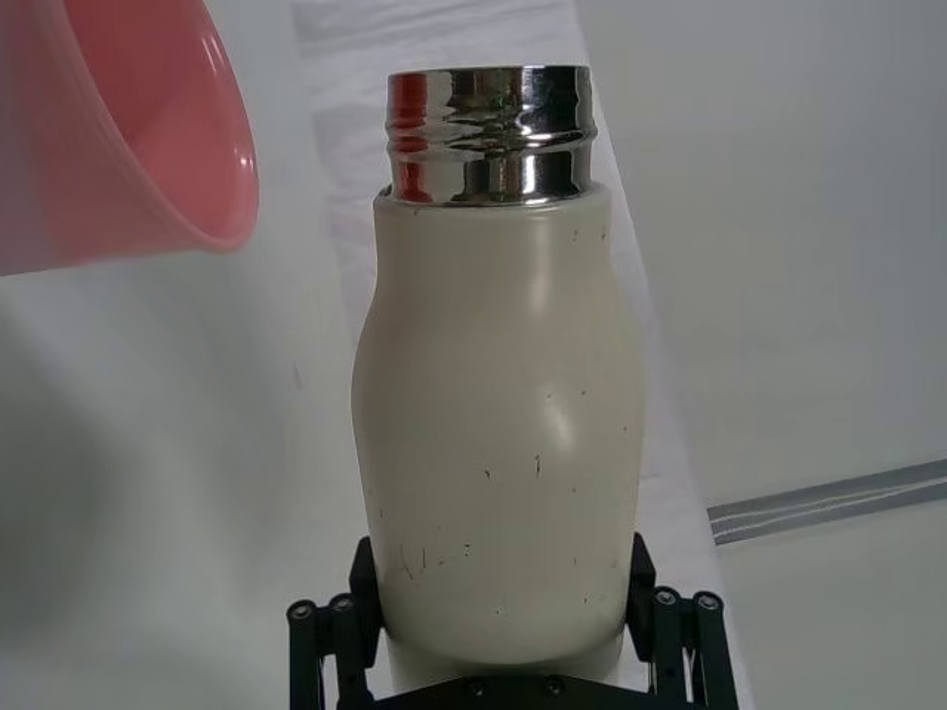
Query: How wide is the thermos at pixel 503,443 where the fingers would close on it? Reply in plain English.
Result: To grasp the thermos at pixel 503,443, the gripper must open about 6.5 cm.
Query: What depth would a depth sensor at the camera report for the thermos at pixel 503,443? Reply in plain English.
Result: The depth at the thermos at pixel 503,443 is 11.7 cm.
